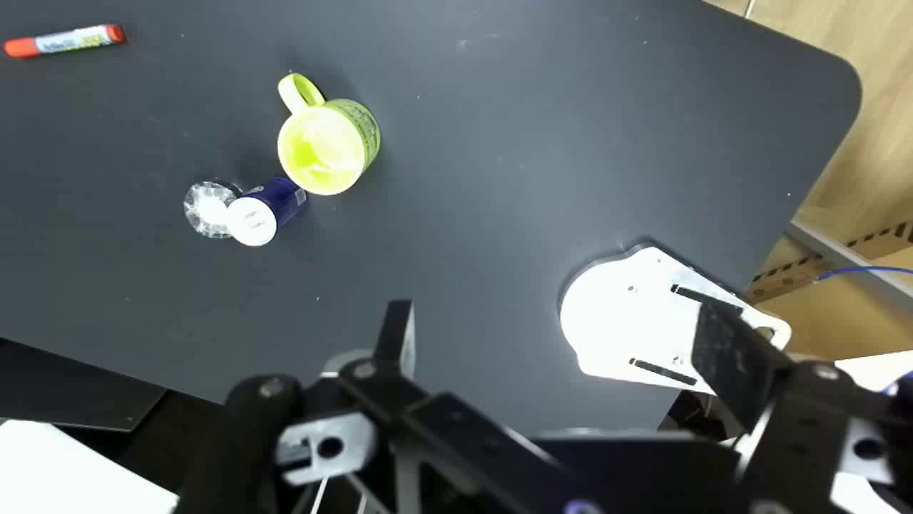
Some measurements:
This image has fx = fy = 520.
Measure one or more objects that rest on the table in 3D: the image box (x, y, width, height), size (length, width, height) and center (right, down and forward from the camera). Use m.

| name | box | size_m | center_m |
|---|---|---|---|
| yellow-green mug | [277, 74, 103, 121] | [0.111, 0.092, 0.098] | [-0.127, -0.133, 0.555] |

